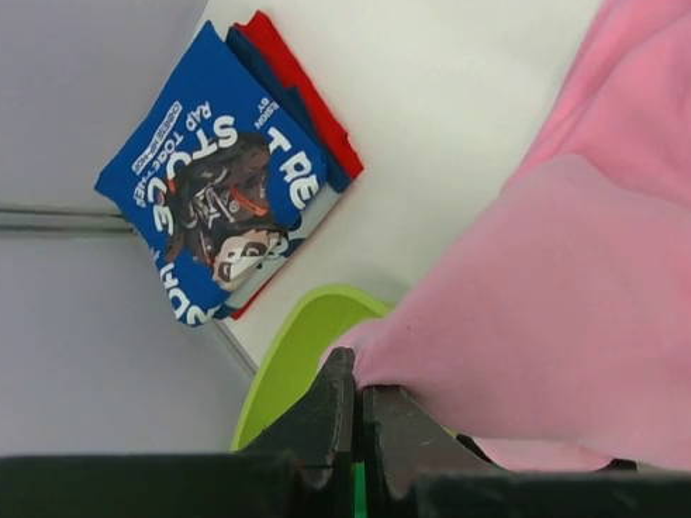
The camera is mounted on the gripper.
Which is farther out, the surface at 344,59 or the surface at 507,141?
The surface at 344,59 is deeper.

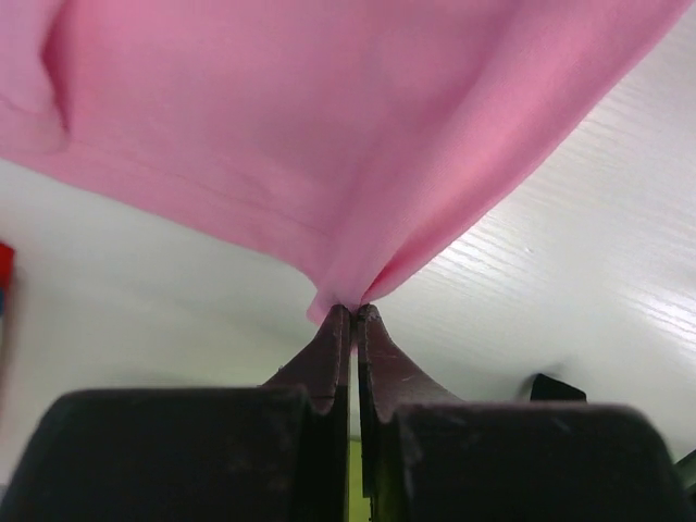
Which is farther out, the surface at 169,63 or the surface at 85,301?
The surface at 85,301 is deeper.

